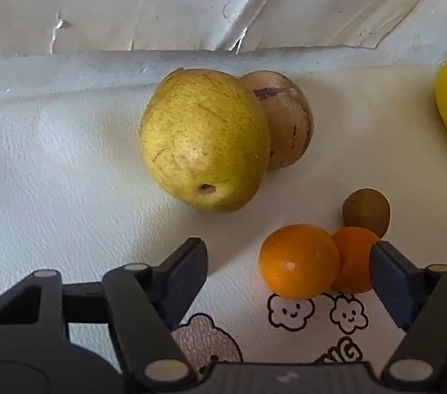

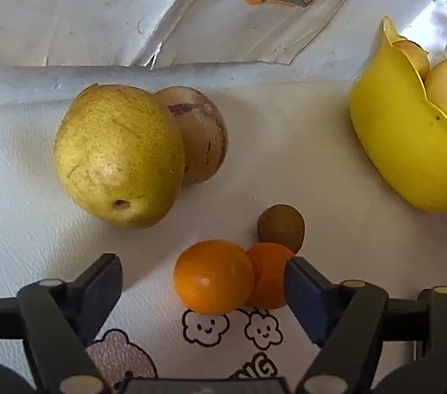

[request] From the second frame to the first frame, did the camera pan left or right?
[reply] Left
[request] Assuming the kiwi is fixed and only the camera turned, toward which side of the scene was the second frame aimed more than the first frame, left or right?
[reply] Right
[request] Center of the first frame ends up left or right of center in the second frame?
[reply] Left
